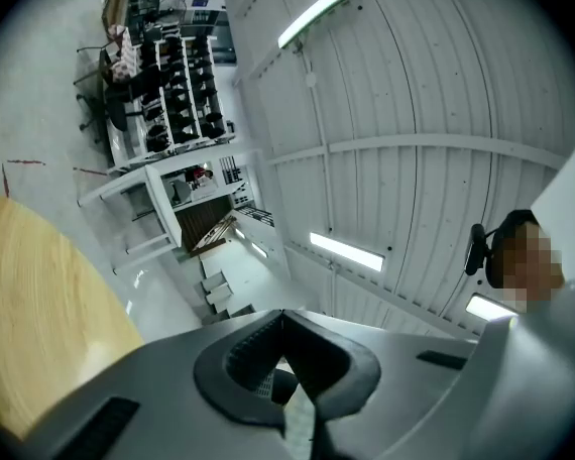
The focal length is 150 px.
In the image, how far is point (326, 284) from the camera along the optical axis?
10.951 feet

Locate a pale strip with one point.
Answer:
(301, 422)

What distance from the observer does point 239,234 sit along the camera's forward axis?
589.2 centimetres

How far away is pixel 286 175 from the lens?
3.04 meters

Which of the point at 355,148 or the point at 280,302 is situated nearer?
the point at 355,148

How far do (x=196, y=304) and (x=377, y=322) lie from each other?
153.50 inches

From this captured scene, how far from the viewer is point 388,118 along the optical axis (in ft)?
4.16

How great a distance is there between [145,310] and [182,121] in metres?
2.60

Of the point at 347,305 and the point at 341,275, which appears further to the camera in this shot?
the point at 347,305

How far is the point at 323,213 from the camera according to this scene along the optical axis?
8.742 feet

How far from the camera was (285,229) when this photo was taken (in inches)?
149.23

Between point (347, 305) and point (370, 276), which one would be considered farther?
point (347, 305)

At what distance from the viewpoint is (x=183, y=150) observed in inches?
86.15

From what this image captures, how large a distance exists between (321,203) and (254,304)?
9.930ft

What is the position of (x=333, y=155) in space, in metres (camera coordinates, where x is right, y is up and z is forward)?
(0.659, 1.063, 2.035)

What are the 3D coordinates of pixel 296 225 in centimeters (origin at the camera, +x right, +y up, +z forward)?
(19.7, 10.5, 349.0)

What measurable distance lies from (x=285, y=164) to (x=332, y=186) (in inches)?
45.58

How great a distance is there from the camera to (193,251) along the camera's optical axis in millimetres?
4443
